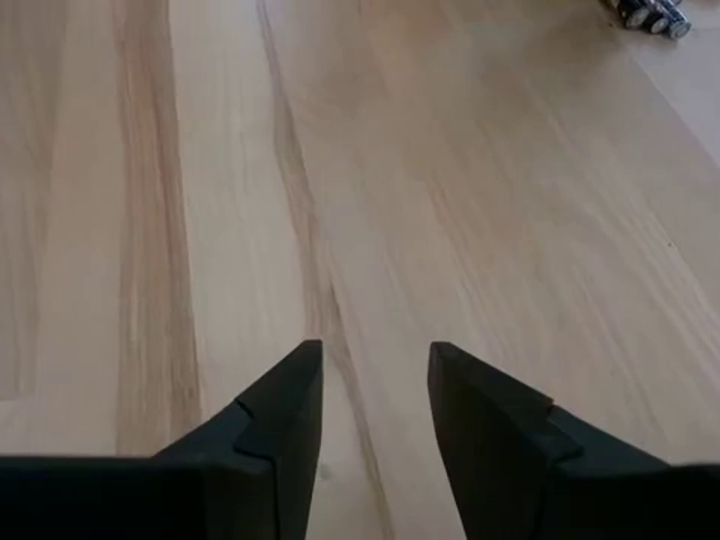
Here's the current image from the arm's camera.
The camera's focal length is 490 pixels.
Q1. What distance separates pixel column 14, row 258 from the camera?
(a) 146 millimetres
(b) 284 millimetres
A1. a

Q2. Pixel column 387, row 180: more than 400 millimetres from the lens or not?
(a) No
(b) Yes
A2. a

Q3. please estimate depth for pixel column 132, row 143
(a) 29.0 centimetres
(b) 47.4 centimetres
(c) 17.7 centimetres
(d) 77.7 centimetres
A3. c

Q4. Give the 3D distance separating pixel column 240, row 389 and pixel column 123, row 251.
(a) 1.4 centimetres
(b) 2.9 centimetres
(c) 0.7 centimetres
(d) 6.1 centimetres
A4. d

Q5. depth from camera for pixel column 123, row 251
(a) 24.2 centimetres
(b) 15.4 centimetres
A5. b

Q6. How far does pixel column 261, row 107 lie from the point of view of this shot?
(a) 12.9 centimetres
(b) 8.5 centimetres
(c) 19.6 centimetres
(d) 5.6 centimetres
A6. c

